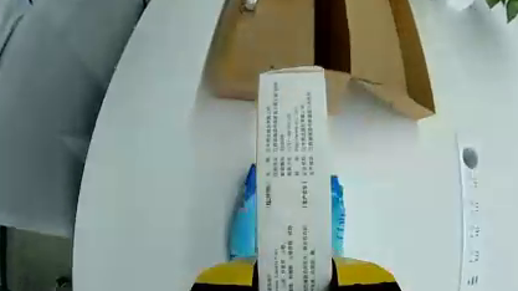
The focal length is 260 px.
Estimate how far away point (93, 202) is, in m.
0.268
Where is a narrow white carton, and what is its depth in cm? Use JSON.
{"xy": [292, 166], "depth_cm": 9.7}
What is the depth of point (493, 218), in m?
0.359
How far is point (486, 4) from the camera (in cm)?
61.4
